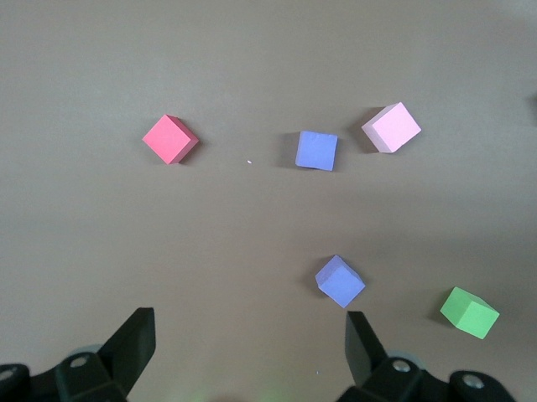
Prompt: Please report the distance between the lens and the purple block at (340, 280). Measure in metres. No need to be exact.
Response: 0.57

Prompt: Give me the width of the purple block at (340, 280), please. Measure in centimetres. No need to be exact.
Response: 8

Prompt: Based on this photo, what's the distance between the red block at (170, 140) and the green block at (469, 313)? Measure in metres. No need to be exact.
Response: 0.62

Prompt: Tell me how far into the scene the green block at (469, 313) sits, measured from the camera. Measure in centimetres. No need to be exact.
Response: 59

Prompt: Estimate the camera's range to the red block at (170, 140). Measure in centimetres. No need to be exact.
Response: 55

